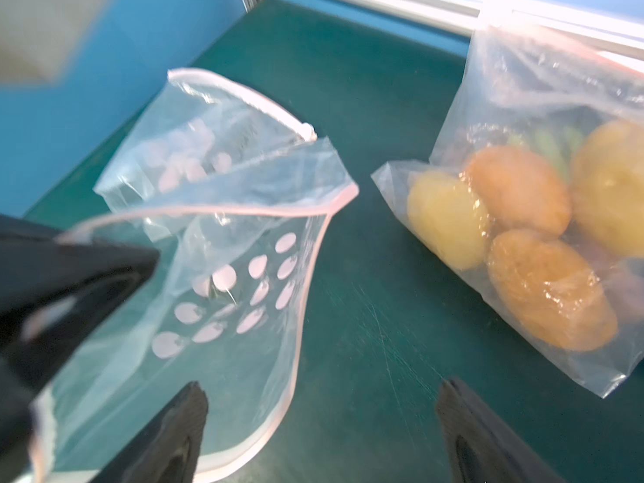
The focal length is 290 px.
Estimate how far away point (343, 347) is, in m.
0.265
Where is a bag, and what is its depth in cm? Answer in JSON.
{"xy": [567, 199], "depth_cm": 21.5}
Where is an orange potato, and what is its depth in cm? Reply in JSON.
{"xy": [520, 188], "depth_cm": 22.4}
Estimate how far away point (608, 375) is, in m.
0.200
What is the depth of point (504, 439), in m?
0.069
